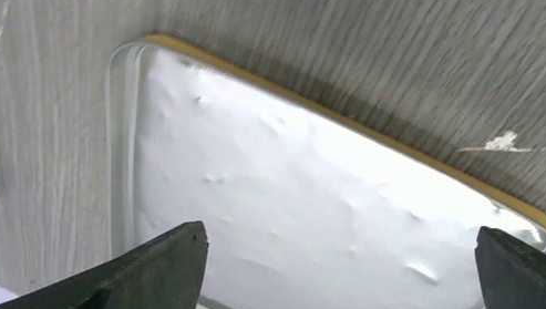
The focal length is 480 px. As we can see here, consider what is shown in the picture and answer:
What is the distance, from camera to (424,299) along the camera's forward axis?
0.696 ft

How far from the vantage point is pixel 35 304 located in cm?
8.7

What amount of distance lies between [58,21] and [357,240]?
0.488 feet

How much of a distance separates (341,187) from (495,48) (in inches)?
3.20

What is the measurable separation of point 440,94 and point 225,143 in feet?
0.296

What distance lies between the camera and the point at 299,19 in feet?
0.515

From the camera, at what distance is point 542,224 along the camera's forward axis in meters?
0.157

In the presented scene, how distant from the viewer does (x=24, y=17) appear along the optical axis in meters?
0.208

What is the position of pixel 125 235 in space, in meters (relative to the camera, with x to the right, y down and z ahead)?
(-0.080, 0.045, 0.279)

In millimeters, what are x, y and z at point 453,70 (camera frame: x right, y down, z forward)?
(57, -27, 145)

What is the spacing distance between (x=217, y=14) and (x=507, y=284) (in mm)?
125

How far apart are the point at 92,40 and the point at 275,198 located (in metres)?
0.095

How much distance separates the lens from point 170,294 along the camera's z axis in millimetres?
122

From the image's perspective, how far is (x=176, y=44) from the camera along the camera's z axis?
0.593ft

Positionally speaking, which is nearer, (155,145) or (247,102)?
(247,102)

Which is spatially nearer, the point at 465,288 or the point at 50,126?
the point at 465,288

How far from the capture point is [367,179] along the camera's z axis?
18.3cm

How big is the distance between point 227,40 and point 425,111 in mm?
73

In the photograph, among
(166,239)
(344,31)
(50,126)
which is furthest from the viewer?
(50,126)

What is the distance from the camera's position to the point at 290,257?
0.759 feet

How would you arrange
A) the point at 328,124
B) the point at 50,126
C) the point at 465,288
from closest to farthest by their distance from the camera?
the point at 328,124
the point at 465,288
the point at 50,126

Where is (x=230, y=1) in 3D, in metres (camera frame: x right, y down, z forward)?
(-0.013, -0.050, 0.164)

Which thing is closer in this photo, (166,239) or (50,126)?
(166,239)
